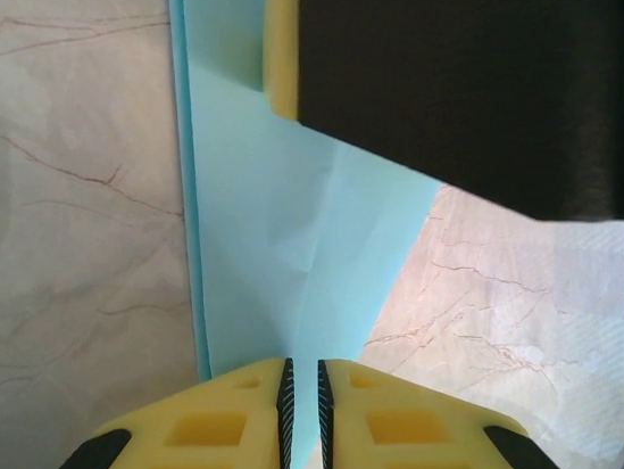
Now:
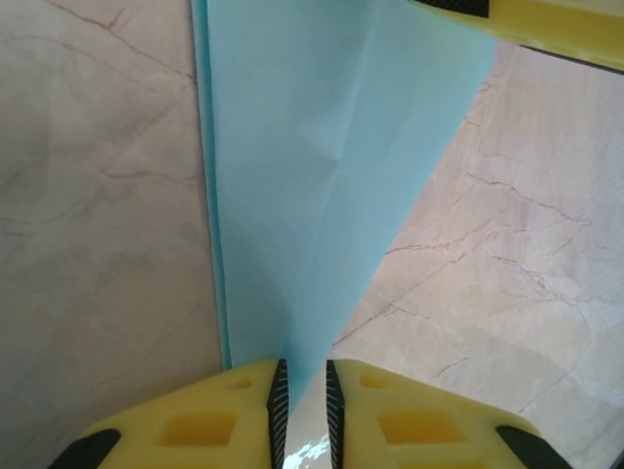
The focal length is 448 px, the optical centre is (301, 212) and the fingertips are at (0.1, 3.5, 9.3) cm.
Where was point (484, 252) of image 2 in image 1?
[452, 333]
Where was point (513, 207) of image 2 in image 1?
[476, 288]
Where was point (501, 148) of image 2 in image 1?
[463, 235]
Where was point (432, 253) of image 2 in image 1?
[402, 341]
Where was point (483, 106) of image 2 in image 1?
[444, 201]
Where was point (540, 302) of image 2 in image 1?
[507, 372]
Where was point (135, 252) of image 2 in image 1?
[128, 379]
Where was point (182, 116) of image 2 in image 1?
[172, 250]
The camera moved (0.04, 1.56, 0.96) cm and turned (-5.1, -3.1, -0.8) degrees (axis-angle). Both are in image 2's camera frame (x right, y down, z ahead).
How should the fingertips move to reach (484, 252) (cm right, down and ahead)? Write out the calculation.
Same point in image 1: (452, 333)
Lens distortion: small
Without the rotation = (452, 333) rotated by (5.1, 3.1, 0.8) degrees = (475, 295)
Shift in y = 295 - 252 = 43 px
Pixels from centre = 295 - 212 = 83 px
Depth = (focal length * move down - pixels from centre * move ahead) / shift = (448 * 1.56 - 83 * 0.96) / 43 = (698.88 - 79.68) / 43 = 619.2 / 43 = 14.4 cm
Right of the camera = (x - centre x) * depth / focal length = (484 - 301) * 14.4 / 448 = 5.9 cm
Down from the camera = (y - centre y) * depth / focal length = (252 - 212) * 14.4 / 448 = 1.3 cm
Offset = (right, down, depth) - fingertips = (5.9, 1.3, 14.4) - (0.1, 3.5, 9.3) = (5.8, -2.2, 5.1) cm
Between the fingers? no
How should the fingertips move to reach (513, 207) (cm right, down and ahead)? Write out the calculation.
Same point in image 1: (476, 288)
Lens distortion: small
Without the rotation = (476, 288) rotated by (5.1, 3.1, 0.8) degrees = (502, 251)
Shift in y = 251 - 207 = 44 px
Pixels from centre = 251 - 212 = 39 px
Depth = (focal length * move down - pixels from centre * move ahead) / shift = (448 * 1.56 - 39 * 0.96) / 44 = (698.88 - 37.44) / 44 = 661.44 / 44 = 15.0 cm
Right of the camera = (x - centre x) * depth / focal length = (513 - 301) * 15.0 / 448 = 7.1 cm
Down from the camera = (y - centre y) * depth / focal length = (207 - 212) * 15.0 / 448 = -0.2 cm
Offset = (right, down, depth) - fingertips = (7.1, -0.2, 15.0) - (0.1, 3.5, 9.3) = (7.0, -3.7, 5.7) cm
Between the fingers? no
